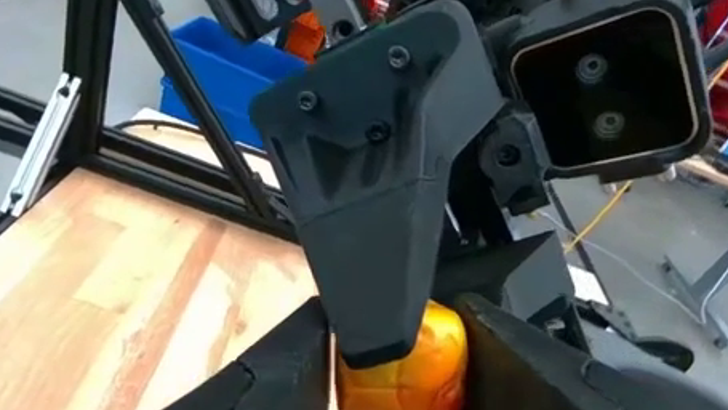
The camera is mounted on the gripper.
Operator: Depth order question: does the spot at (679, 332) come after the spot at (637, 233) going away from the camera? (yes/no)
Robot: No
Operator: How far do you reckon the spot at (637, 233) is from the spot at (679, 332)?
Robot: Roughly 1.06 metres
Operator: Which one is farther, camera-wise: the spot at (79, 277) or the spot at (178, 18)?
Robot: The spot at (178, 18)
Operator: I want the one farther from the camera, the spot at (274, 282) or the spot at (4, 269).
Robot: The spot at (274, 282)
